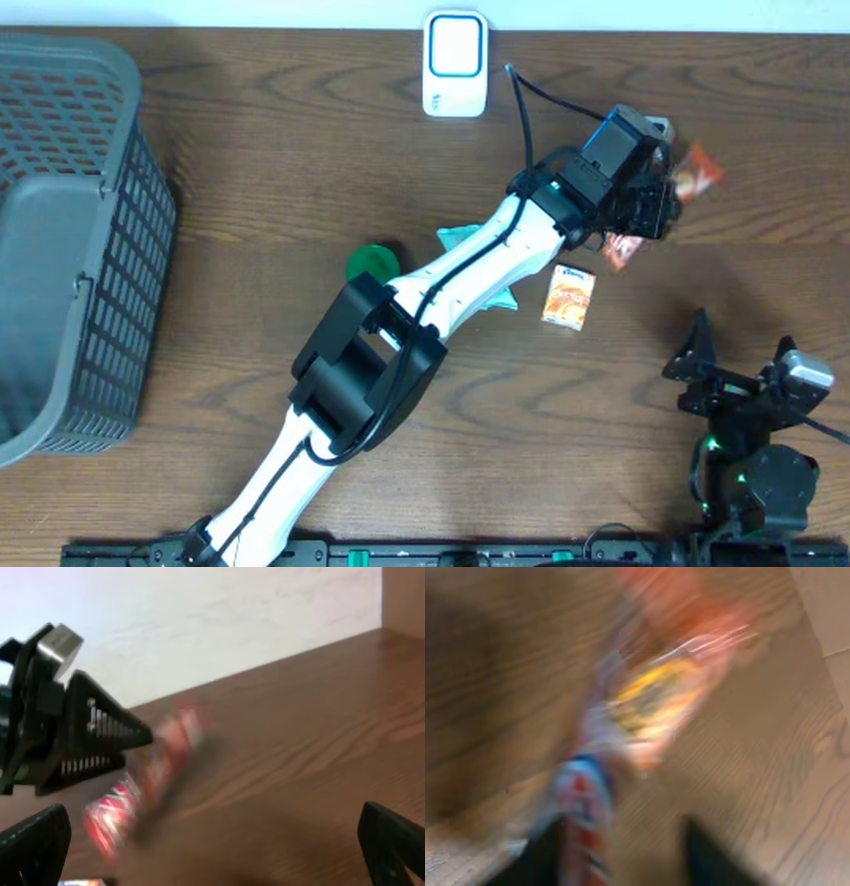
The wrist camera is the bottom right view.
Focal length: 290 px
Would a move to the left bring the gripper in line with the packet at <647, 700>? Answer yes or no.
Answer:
no
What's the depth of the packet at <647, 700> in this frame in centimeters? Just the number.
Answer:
24.9
